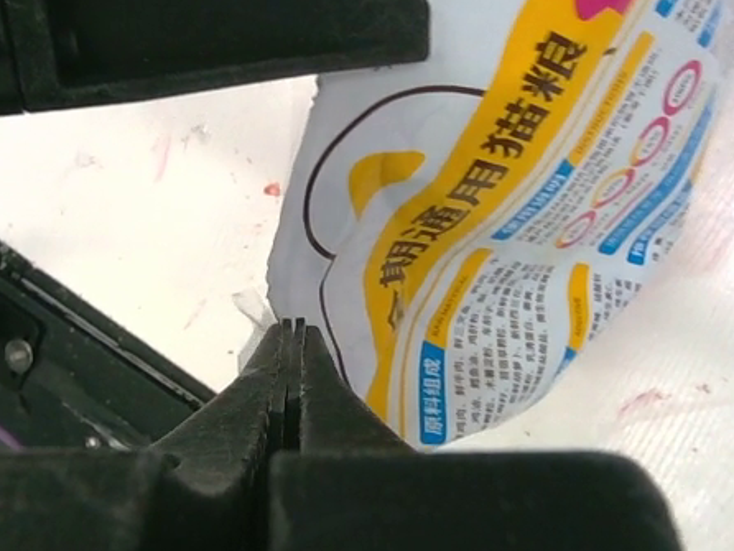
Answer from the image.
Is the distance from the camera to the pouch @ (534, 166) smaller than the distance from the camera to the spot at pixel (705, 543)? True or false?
True
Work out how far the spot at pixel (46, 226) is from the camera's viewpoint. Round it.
52 cm
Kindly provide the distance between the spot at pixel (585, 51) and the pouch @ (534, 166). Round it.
3 cm
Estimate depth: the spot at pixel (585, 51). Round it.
17 cm
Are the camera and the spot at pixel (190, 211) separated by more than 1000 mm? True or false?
False
